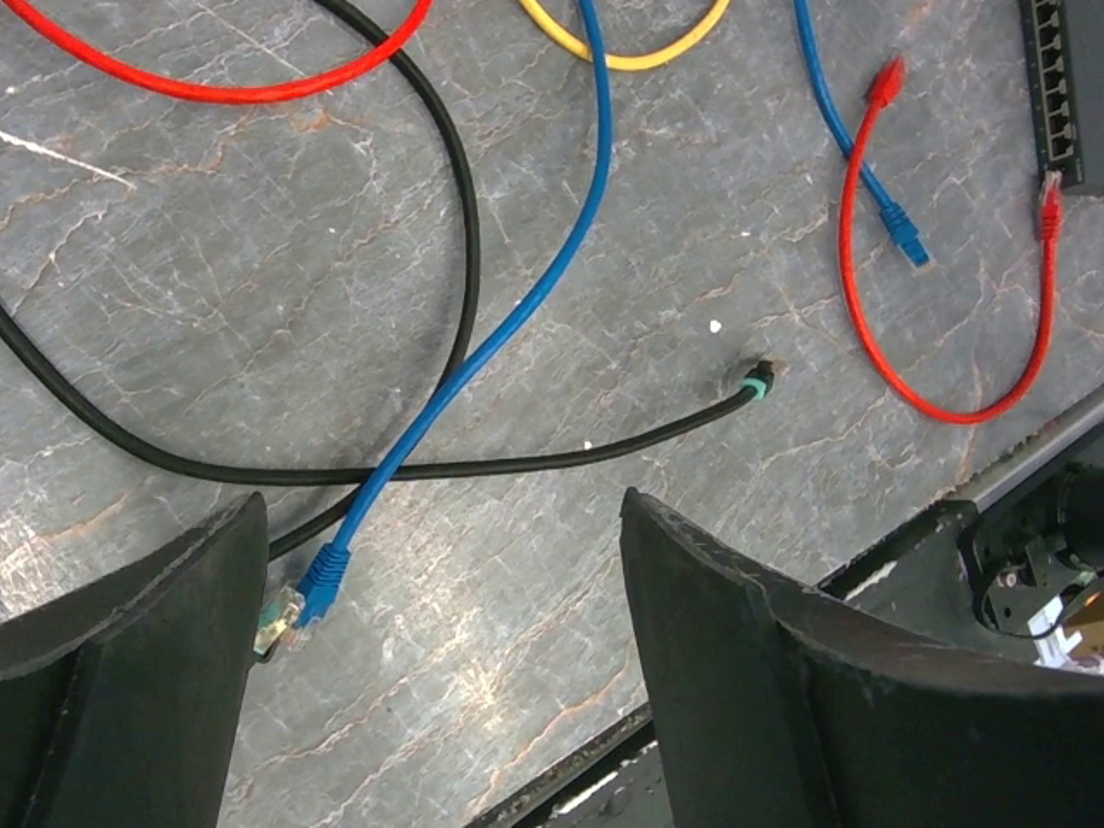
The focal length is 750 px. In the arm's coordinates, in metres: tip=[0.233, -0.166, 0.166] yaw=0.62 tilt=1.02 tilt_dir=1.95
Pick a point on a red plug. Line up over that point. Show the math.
Red plug: pixel (887, 85)
Where the gripper would land: (302, 498)
Offset right in the picture ≈ 0.326 m
Offset up in the picture ≈ 0.233 m
Picture right, in the arm's axes = (cos(yaw), sin(yaw)) = (cos(0.62), sin(0.62)) = (0.814, 0.581)
Picture up, in the arm's axes = (-sin(yaw), cos(yaw)) = (-0.581, 0.814)
Move = offset right * picture right + offset up * picture up = 0.326 * (0.814, 0.581) + 0.233 * (-0.581, 0.814) = (0.130, 0.379) m
New position = tip + move = (0.233, -0.166) + (0.130, 0.379) = (0.363, 0.213) m
Distance to move = sqrt(0.130^2 + 0.379^2) = 0.401 m
Lined up to begin with (within 0.02 m)? 0.401 >= 0.02, so no
